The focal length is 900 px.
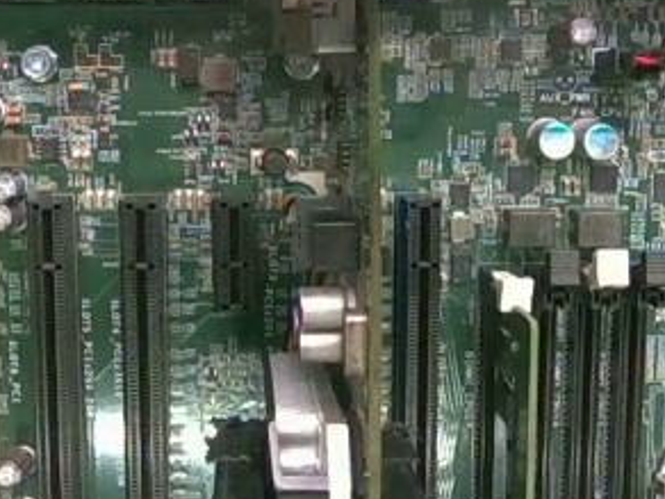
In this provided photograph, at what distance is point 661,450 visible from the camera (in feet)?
0.726

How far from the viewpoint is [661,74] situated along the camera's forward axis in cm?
20.4

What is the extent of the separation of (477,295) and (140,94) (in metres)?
0.089

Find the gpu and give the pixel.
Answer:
[310, 445]

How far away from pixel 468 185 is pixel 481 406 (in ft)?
0.166

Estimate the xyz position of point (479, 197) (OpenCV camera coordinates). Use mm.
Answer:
(33, -12, 207)

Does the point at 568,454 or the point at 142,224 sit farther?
the point at 568,454

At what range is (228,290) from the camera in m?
0.197

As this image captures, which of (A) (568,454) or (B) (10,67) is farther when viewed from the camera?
(A) (568,454)

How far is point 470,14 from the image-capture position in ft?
0.654

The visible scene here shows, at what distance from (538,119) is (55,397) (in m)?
0.127

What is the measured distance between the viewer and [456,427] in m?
0.216

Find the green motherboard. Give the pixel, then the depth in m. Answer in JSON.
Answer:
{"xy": [153, 92], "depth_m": 0.197}

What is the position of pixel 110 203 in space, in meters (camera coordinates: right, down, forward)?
(-0.050, -0.010, 0.200)

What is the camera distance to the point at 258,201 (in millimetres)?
203

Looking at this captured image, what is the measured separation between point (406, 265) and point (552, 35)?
6.1 cm

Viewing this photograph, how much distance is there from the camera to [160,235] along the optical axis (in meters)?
0.199

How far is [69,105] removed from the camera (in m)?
0.195
